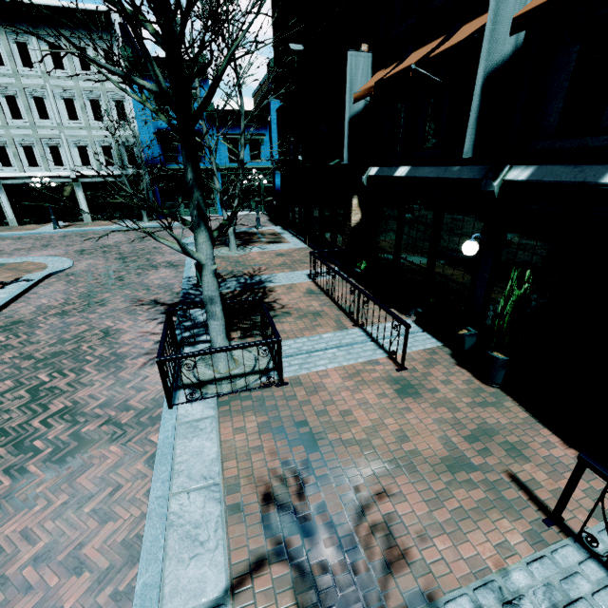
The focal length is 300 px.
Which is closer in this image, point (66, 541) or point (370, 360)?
point (66, 541)

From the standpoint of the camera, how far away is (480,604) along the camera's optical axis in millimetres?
2854

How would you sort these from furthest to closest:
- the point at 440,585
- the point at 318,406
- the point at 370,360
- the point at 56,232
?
1. the point at 56,232
2. the point at 370,360
3. the point at 318,406
4. the point at 440,585

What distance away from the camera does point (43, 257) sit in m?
15.0

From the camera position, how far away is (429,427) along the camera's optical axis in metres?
4.80

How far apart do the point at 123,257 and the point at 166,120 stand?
1219 centimetres

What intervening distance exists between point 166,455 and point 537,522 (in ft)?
15.7

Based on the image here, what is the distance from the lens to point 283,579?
3080 millimetres

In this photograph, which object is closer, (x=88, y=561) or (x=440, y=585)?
(x=440, y=585)

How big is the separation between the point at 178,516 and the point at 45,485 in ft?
6.89

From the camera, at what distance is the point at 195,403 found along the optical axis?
5.37m

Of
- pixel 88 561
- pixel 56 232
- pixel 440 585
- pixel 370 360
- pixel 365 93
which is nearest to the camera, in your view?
pixel 440 585

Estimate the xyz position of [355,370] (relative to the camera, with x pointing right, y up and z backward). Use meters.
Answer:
(1.06, -1.35, -6.21)

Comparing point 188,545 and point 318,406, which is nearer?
point 188,545

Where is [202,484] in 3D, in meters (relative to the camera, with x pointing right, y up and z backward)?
(-1.33, -2.36, -3.99)

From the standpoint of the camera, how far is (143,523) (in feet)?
12.1

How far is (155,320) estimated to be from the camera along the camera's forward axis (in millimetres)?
8648

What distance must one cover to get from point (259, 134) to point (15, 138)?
17.3 metres

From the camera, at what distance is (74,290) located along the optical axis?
10961 millimetres

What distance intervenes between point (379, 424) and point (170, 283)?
9.45 metres

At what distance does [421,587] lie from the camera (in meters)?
3.00

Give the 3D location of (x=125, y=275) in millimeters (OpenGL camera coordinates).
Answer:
(-7306, 1188, -12469)

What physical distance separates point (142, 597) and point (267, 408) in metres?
2.70
